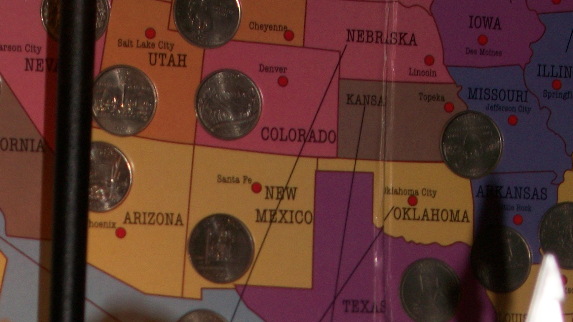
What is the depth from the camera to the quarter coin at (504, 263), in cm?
105.2
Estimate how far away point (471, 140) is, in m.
1.045
